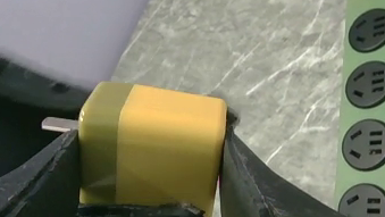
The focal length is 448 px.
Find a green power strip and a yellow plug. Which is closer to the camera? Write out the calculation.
Green power strip: pixel (375, 118), depth ≈ 30.2 cm
Yellow plug: pixel (151, 152), depth ≈ 13.3 cm
Depths: 13.3 < 30.2
Closer to the camera: yellow plug
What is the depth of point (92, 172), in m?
0.138
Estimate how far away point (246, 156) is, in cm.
11.7
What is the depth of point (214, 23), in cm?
55.1
